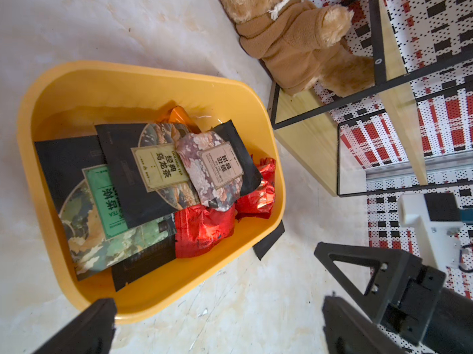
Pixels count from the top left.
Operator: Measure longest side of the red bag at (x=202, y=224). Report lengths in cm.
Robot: 5.9cm
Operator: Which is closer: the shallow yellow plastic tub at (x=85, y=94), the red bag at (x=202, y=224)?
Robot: the shallow yellow plastic tub
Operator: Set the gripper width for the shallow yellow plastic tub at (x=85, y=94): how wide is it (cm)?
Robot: 16.5cm
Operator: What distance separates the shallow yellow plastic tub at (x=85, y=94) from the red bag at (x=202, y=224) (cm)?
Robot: 13.9cm
